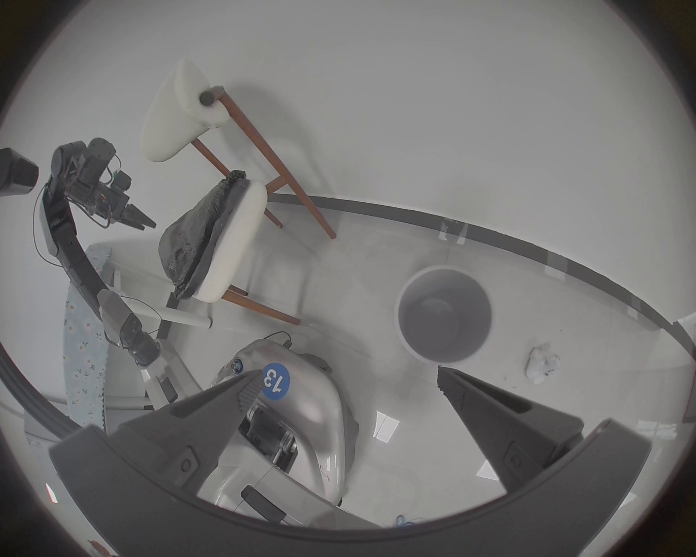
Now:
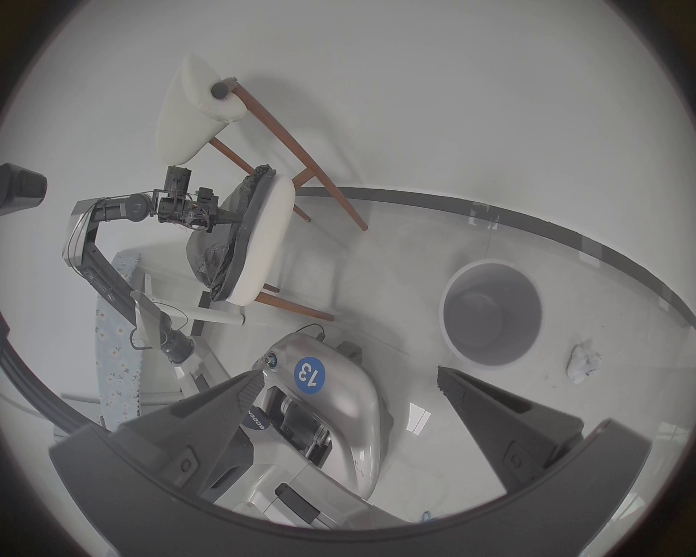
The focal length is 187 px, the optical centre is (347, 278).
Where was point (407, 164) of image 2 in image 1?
[377, 178]
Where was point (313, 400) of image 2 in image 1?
[279, 406]
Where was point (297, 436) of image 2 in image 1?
[264, 443]
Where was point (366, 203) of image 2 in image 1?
[335, 213]
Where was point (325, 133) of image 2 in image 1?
[301, 144]
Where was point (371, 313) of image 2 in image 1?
[336, 320]
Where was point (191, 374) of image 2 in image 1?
[157, 378]
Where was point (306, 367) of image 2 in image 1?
[271, 373]
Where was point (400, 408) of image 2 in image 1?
[365, 415]
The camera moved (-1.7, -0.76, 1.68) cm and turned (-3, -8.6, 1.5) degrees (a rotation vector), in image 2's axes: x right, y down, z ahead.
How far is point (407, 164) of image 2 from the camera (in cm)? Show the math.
Same point in image 1: (377, 178)
Lens distortion: too large to triangulate
Depth by eye: about 52.6 cm
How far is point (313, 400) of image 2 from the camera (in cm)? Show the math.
Same point in image 1: (279, 406)
Lens distortion: too large to triangulate
Depth by eye: about 39.3 cm
